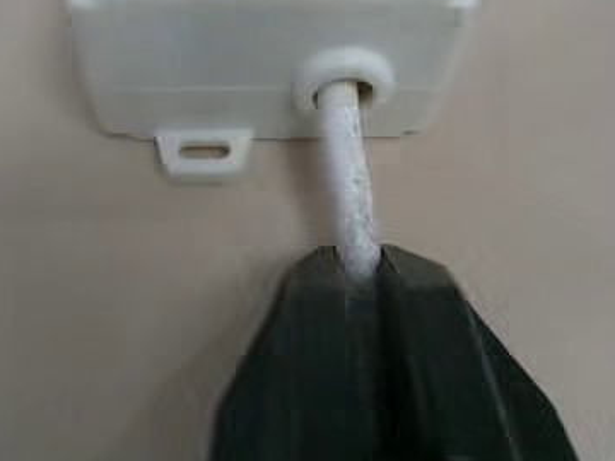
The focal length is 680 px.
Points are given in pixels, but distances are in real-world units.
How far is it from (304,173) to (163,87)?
2.8 cm

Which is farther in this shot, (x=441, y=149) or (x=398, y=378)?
(x=441, y=149)

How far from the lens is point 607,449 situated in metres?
0.098

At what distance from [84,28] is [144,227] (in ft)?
0.106

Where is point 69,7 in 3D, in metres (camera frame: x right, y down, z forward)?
(-0.033, -0.031, 0.092)

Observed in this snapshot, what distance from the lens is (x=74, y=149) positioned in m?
0.114

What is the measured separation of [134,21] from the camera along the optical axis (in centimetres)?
9.3

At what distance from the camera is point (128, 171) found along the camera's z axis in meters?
0.113

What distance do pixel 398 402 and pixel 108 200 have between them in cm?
6.2

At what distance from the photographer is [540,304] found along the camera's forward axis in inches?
4.21

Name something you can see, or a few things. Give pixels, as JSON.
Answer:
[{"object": "thin braided white cord", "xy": [345, 176]}]

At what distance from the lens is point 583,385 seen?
0.334 ft

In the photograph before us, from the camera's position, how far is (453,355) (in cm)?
6.8

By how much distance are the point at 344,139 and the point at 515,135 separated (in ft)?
0.125

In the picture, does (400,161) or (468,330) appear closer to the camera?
(468,330)

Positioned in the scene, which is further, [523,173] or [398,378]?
[523,173]

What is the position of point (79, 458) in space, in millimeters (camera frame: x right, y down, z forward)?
(-30, 30, 89)

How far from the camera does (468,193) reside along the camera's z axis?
0.380 feet
